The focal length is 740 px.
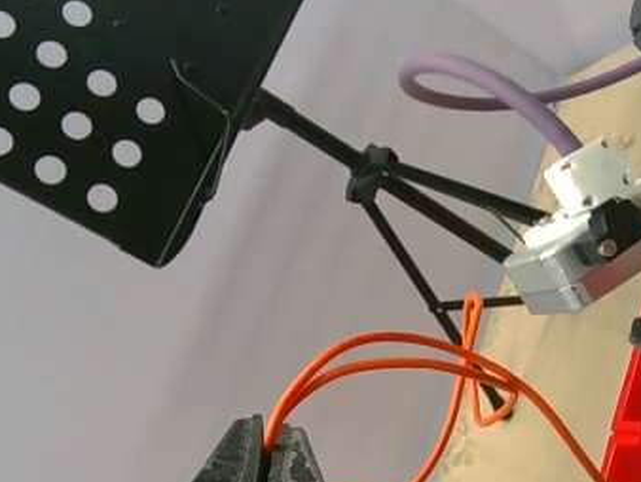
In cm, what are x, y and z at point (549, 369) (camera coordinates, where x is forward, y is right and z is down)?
(80.6, 25.1, 14.1)

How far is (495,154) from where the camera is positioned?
3.546ft

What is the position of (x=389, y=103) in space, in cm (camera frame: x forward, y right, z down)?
(103.2, 9.4, -18.5)

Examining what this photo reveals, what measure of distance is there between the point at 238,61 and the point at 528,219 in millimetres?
302

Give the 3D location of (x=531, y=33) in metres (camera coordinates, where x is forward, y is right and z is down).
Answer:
(1.109, 0.306, -0.298)

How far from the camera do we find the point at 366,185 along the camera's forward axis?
28.06 inches

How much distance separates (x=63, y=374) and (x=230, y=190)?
0.961ft

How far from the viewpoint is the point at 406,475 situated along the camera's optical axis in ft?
2.966

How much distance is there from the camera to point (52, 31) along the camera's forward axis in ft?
1.955

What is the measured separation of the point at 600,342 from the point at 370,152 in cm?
30.7

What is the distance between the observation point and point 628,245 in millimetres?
237

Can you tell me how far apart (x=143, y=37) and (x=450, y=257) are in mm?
537

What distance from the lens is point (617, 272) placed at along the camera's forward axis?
0.238m

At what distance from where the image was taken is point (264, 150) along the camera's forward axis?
939mm

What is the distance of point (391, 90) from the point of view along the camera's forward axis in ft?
3.406

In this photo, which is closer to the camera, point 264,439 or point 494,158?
point 264,439

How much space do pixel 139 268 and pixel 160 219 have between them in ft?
0.914

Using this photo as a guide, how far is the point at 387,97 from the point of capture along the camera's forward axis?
1.032 meters

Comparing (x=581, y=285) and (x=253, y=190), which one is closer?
(x=581, y=285)

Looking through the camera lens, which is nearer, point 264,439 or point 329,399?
point 264,439

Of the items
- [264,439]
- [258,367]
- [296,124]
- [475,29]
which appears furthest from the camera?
[475,29]

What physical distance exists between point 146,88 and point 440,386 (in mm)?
551

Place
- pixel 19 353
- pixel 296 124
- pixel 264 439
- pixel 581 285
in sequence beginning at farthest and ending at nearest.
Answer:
pixel 19 353
pixel 296 124
pixel 581 285
pixel 264 439
